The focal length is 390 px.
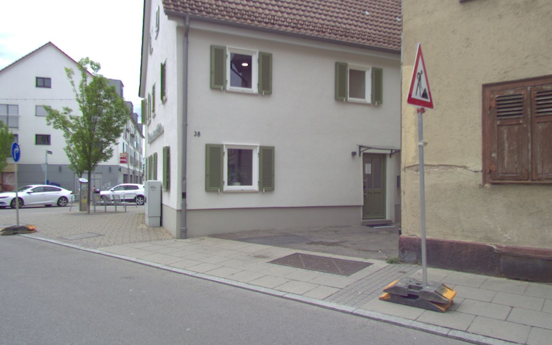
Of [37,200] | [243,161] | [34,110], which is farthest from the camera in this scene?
[34,110]

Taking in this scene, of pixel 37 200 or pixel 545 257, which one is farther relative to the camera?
pixel 37 200

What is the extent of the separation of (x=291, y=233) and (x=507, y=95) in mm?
6539

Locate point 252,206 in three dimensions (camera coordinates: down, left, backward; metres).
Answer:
(0.88, 0.61, -10.20)

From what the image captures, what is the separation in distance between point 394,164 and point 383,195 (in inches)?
39.2

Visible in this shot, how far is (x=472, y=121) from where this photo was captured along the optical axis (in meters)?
5.86

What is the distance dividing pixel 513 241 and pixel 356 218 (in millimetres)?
6186

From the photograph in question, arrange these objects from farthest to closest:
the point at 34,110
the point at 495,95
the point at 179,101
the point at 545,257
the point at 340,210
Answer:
the point at 34,110 > the point at 340,210 > the point at 179,101 > the point at 495,95 > the point at 545,257

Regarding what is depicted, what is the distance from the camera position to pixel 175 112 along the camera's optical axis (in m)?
9.79

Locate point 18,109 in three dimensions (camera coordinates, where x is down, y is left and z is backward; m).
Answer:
(-5.99, 25.21, -37.85)

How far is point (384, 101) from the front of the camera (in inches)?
475

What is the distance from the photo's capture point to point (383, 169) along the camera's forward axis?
12.2 metres

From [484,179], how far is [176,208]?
6.79 metres

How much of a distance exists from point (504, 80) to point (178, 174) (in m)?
7.02

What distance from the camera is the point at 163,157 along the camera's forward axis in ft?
35.6

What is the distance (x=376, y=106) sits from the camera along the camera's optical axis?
38.9 ft

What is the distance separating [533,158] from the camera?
533 cm

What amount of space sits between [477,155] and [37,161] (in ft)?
138

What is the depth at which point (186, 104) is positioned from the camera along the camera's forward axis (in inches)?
373

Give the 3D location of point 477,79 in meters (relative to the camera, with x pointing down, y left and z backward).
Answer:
(-1.36, -3.02, -5.80)

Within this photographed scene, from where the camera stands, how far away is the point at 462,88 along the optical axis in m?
5.91

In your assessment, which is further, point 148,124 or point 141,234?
point 148,124

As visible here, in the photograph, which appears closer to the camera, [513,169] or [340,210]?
[513,169]
